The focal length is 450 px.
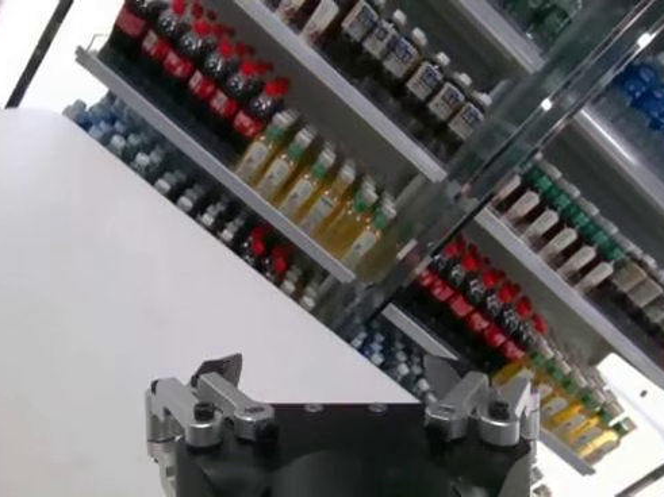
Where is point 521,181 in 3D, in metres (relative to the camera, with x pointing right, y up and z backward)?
(0.491, 0.174, -1.186)

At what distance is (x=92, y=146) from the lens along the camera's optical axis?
0.58 meters

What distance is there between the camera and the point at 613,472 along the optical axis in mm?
1918

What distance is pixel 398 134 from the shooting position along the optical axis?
3.605ft

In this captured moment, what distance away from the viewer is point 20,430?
0.26 m

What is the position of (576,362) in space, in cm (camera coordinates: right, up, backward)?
(76.5, -35.8, -142.2)

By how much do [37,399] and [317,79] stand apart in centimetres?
122.8

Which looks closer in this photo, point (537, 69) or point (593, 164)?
point (537, 69)

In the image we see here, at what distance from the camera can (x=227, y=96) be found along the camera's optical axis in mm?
1092

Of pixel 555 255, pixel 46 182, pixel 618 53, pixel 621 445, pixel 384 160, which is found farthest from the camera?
pixel 621 445

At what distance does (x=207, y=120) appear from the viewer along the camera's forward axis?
1119mm

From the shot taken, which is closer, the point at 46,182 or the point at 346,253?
the point at 46,182

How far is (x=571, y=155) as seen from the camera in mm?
1412

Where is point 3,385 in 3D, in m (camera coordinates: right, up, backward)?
(-0.212, -0.089, -0.274)

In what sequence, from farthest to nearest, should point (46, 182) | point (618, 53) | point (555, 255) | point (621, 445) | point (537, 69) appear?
point (621, 445) → point (555, 255) → point (537, 69) → point (618, 53) → point (46, 182)

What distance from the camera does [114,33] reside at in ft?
3.47

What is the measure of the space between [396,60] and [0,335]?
1.03m

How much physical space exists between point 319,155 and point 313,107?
306mm

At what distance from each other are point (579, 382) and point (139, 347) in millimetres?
1319

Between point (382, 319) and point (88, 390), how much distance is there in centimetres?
119.2

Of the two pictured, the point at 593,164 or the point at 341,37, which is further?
the point at 593,164

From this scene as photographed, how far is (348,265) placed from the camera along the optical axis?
1.21 m

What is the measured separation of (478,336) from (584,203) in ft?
1.50
